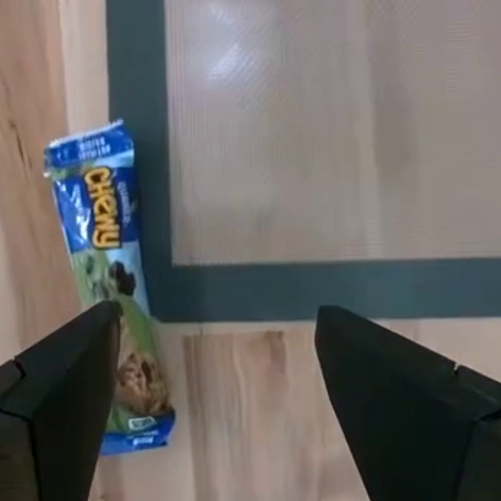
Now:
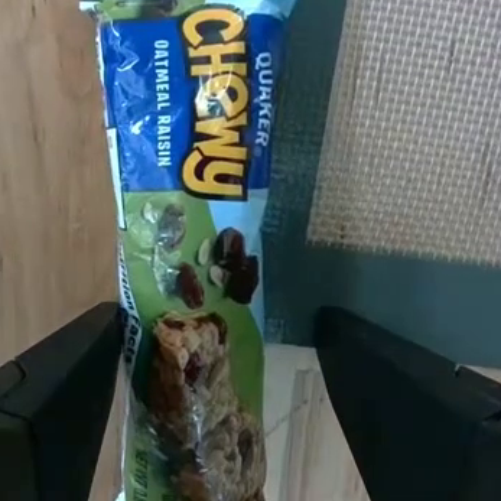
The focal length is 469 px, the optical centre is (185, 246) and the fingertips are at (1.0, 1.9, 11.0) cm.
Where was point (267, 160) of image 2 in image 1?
[135, 229]
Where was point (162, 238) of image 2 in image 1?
[85, 269]
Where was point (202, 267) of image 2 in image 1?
[106, 281]
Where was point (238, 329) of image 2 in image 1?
[129, 308]
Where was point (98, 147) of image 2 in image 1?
[60, 234]
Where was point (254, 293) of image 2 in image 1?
[135, 291]
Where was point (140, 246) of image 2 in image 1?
[78, 274]
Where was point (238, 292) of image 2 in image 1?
[126, 290]
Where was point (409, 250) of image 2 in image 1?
[226, 263]
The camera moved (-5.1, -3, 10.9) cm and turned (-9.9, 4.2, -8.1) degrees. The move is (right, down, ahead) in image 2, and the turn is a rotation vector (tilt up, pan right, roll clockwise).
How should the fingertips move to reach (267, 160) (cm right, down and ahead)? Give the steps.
Same point in image 1: (135, 229)
Lens distortion: small
Without the rotation = (135, 229) rotated by (9.9, -4.2, 8.1) degrees = (107, 136)
Shift in x = 107 − 267 = -160 px
Pixels from centre = 107 − 185 = -78 px
Depth = (focal length × move right − pixels from centre × move ahead) ÷ shift = (469 × (-5.1) − (-78) × 10.9) ÷ (-160) = (-2391.9 − (-850.2)) ÷ (-160) = -1541.7 ÷ (-160) = 9.6 cm
Right of the camera = (x − centre x) × depth ÷ focal length = (267 − 185) × 9.6 ÷ 469 = 1.7 cm
Down from the camera = (y − centre y) × depth ÷ focal length = (160 − 246) × 9.6 ÷ 469 = -1.8 cm
From the fingertips = (right, down, depth) − fingertips = (1.7, -1.8, 9.6) − (1.0, 1.9, 11.0) = (0.7, -3.7, -1.4) cm
Between the fingers? no
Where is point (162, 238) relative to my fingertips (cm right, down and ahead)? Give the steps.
Same point in image 1: (85, 269)
Lens distortion: small
Without the rotation = (85, 269) rotated by (9.9, -4.2, 8.1) degrees = (51, 170)
Shift in x = 51 − 162 = -111 px
Pixels from centre = 51 − 185 = -134 px
Depth = (focal length × move right − pixels from centre × move ahead) ÷ shift = (469 × (-5.1) − (-134) × 10.9) ÷ (-111) = (-2391.9 − (-1460.6)) ÷ (-111) = -931.3 ÷ (-111) = 8.4 cm
Right of the camera = (x − centre x) × depth ÷ focal length = (162 − 185) × 8.4 ÷ 469 = -0.4 cm
Down from the camera = (y − centre y) × depth ÷ focal length = (238 − 246) × 8.4 ÷ 469 = -0.1 cm
From the fingertips = (right, down, depth) − fingertips = (-0.4, -0.1, 8.4) − (1.0, 1.9, 11.0) = (-1.4, -2.0, -2.6) cm
Between the fingers? no
